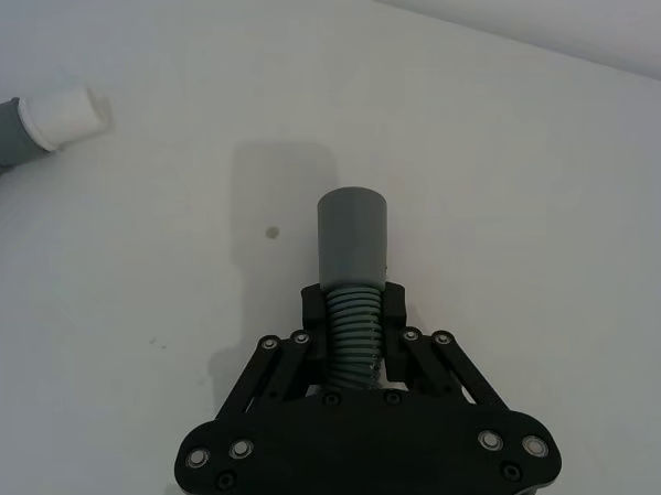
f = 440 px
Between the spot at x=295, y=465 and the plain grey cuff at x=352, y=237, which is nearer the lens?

the spot at x=295, y=465

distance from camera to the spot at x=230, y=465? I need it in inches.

about 3.8 inches

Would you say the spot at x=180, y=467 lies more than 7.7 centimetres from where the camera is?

yes

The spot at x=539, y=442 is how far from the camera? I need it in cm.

about 10.1 centimetres

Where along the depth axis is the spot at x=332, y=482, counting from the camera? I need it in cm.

about 9.2 centimetres

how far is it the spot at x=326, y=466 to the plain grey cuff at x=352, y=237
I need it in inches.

about 3.4 inches

